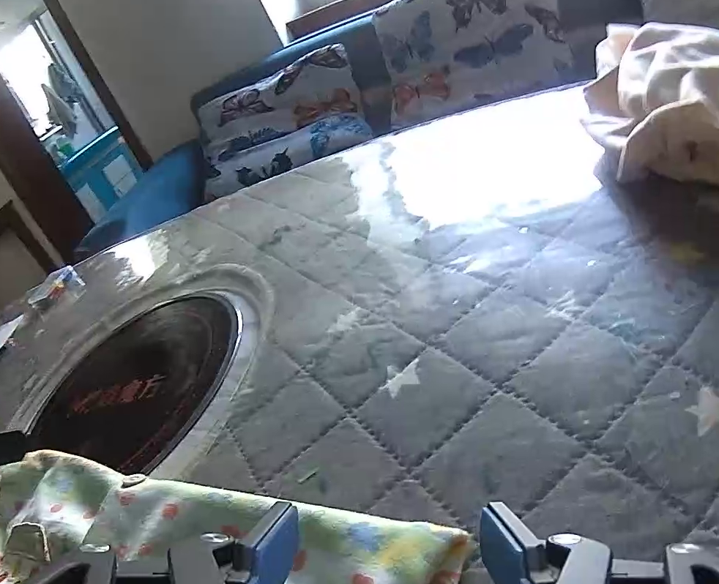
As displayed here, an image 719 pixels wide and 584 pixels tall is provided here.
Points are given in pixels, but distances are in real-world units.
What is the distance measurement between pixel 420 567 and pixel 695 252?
8.04 inches

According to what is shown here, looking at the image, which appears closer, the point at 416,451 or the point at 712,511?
the point at 712,511

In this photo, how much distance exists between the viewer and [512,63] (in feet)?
4.928

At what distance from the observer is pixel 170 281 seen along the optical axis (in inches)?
19.64

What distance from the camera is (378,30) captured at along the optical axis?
164.8 centimetres

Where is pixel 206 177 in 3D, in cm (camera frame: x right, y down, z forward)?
(-53.1, -41.0, 182.8)

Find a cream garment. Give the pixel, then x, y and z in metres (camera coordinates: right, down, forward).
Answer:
[717, 111], at (0.191, -0.108, 0.240)

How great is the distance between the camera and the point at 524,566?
0.085m

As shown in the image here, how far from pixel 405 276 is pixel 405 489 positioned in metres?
0.151

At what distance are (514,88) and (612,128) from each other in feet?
4.355

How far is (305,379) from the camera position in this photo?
283 millimetres

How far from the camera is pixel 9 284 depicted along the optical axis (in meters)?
2.738

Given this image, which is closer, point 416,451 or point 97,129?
point 416,451

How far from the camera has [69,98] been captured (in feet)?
11.833

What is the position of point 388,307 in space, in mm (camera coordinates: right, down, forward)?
(16, 9, 304)

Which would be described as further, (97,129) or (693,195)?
(97,129)

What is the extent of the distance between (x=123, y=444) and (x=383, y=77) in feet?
5.409

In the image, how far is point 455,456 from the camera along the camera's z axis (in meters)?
0.203
